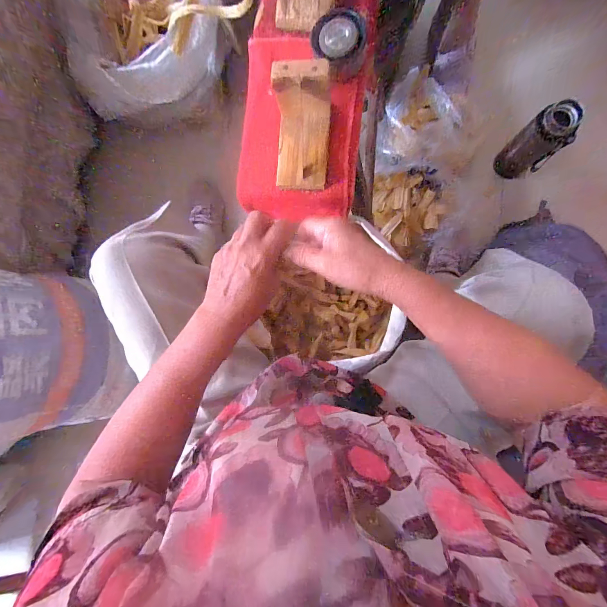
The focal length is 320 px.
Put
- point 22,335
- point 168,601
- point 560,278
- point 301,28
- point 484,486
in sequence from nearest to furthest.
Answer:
point 168,601, point 484,486, point 560,278, point 301,28, point 22,335

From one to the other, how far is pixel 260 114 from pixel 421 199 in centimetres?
46.0

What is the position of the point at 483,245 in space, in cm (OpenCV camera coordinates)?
(41.7, -13.5, 74.1)

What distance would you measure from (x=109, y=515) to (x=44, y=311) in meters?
0.443

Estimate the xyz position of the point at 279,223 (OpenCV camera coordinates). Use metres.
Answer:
(-0.027, -0.092, 0.366)

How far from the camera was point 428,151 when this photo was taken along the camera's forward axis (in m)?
0.702

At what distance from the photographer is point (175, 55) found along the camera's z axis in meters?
0.648

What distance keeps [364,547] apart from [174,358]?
231 millimetres

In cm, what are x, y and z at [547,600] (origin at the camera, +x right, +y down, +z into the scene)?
(12.0, 14.6, 16.0)

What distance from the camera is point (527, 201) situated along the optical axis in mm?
745

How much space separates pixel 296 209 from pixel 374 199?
386mm

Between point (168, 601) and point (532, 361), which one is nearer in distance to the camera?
point (168, 601)

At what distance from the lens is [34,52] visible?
2.046 feet

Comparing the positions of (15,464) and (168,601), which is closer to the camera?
(168,601)

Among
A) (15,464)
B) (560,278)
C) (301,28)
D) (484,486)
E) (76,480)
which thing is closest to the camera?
(484,486)

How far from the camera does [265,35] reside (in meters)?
0.402

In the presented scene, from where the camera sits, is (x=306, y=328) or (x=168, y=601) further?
(x=306, y=328)

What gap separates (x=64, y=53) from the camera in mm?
684

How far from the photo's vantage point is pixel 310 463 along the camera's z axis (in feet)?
0.759

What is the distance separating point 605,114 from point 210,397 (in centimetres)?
111.6

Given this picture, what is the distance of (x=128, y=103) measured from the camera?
706 millimetres

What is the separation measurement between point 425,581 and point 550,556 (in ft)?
0.310

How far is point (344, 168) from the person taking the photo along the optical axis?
39.8 cm
